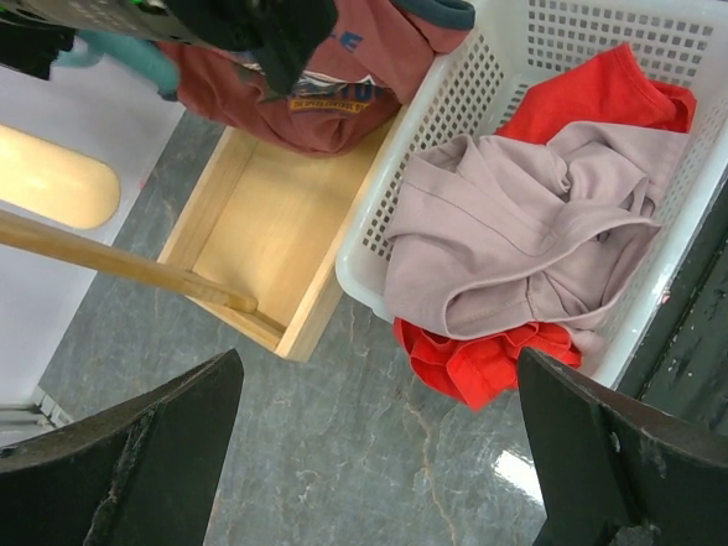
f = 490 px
> Which side of the white basket near [711, 48] would you tap to send it away from the middle of the picture, right or left?
Left.
> Where would you grab the red garment near [608, 92], its left or right side, to pull it in toward the middle of the image?
Left.
> To keep the part of the red garment near [608, 92] in the shot while discarding one half, left or right, which half goes?
Left.
